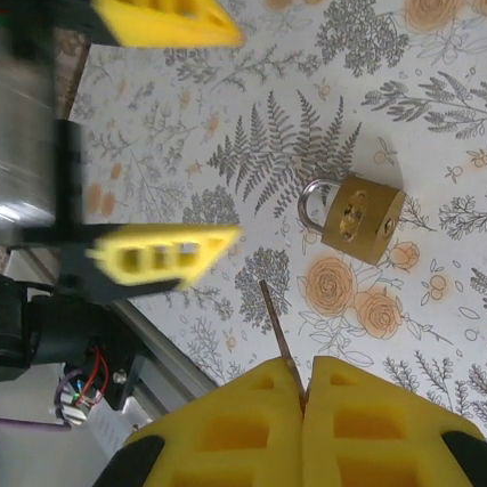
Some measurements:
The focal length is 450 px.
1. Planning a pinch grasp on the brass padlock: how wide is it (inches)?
1.8 inches
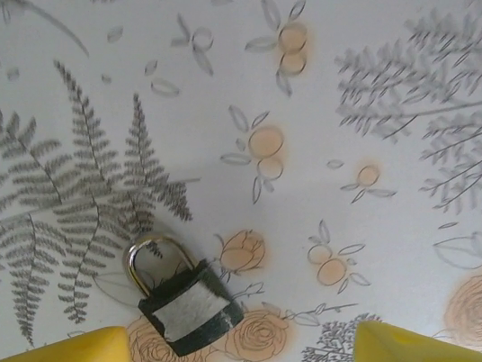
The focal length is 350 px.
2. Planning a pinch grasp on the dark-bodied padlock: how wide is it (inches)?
1.2 inches
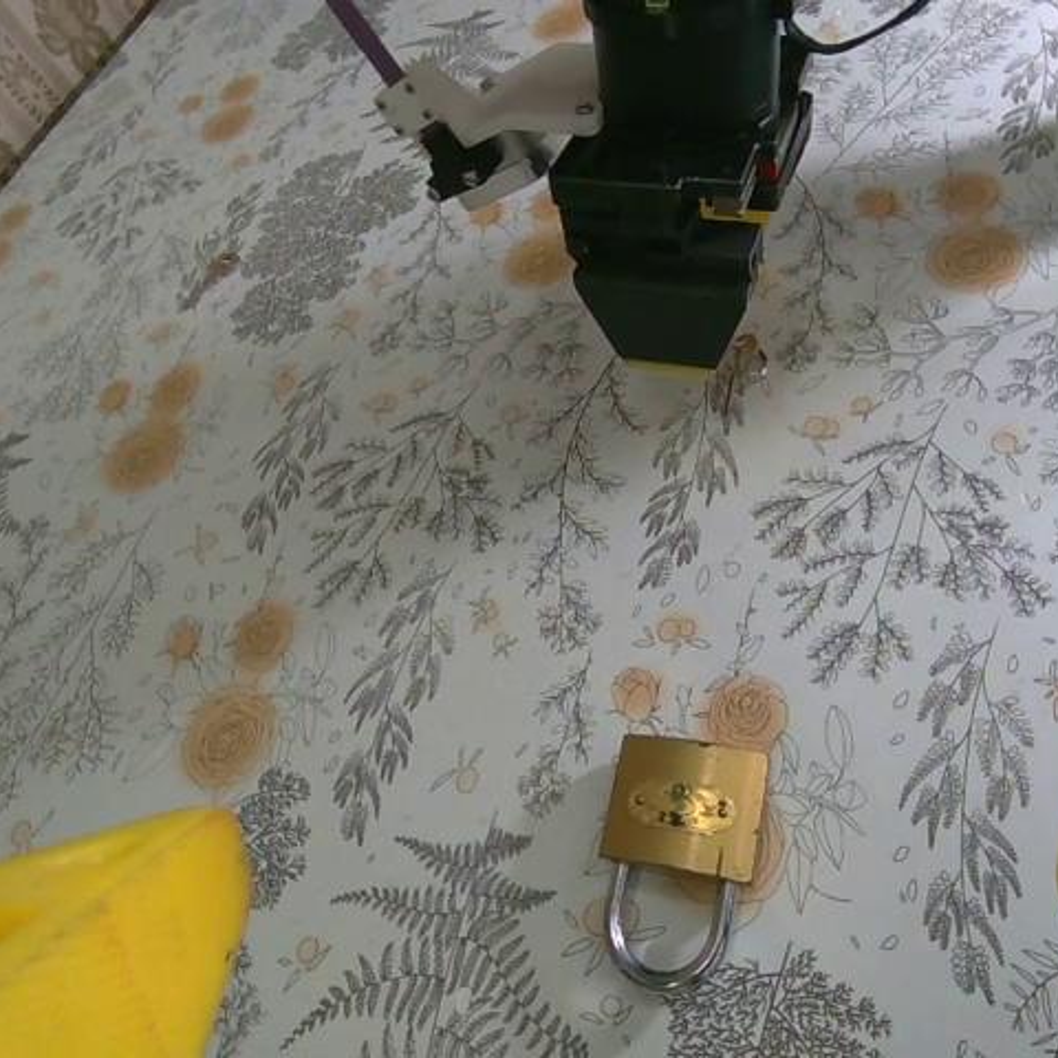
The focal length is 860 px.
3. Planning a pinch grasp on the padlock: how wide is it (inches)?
1.8 inches
